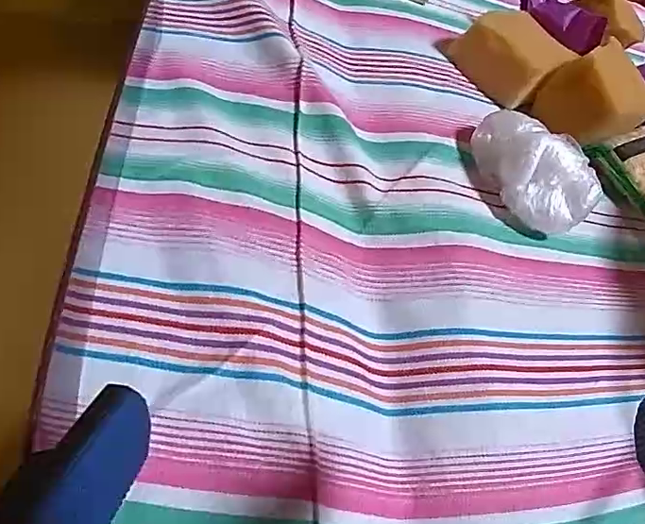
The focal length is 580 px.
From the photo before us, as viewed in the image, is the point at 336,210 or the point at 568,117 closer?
the point at 336,210

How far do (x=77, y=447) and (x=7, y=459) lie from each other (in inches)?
3.95

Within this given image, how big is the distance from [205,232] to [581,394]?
16.6 cm

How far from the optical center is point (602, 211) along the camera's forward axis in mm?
293

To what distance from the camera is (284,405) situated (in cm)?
18.8

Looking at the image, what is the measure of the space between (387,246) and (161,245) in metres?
0.09

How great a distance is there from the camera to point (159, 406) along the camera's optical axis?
0.18 m

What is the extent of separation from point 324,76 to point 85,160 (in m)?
0.13

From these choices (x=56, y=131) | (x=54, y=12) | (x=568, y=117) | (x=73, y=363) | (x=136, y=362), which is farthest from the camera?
(x=568, y=117)

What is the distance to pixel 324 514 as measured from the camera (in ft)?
0.56

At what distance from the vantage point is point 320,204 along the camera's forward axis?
9.51 inches

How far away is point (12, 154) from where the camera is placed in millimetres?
223

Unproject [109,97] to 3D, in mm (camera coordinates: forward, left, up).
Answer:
(254, 103, 75)

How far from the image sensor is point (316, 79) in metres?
0.27

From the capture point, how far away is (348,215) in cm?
24.5

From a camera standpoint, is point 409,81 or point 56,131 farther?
point 409,81

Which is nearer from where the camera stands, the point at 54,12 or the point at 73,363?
the point at 73,363

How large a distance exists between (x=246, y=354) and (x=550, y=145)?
166 millimetres

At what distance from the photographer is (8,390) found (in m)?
0.17

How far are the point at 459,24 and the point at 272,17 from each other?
5.61 inches

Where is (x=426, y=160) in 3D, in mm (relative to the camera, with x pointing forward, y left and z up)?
(272, -50, 48)

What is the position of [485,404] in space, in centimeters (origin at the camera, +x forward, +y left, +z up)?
(20.9, -6.1, -5.5)

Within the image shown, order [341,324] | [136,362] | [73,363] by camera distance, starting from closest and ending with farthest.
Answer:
1. [73,363]
2. [136,362]
3. [341,324]
